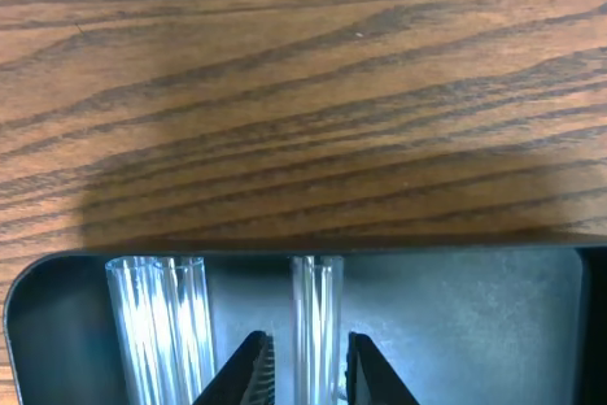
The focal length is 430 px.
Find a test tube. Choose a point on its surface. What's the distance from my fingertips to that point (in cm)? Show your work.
Where the fingertips would meet: at (312, 352), depth ~ 9.8 cm
Test tube: at (317, 269), depth ~ 14.7 cm
Ahead = object depth - fingertip depth = 14.7 - 9.8 = 4.9 cm
Right of the fingertips ~ 0.2 cm
Down from the fingertips ~ -1.4 cm
Distance = sqrt(ahead**2 + right**2 + down**2) = sqrt(4.9**2 + 0.2**2 + (-1.4)**2) = 5.1 cm
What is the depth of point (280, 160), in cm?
14.7
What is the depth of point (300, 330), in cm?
15.3
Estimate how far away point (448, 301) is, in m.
0.149
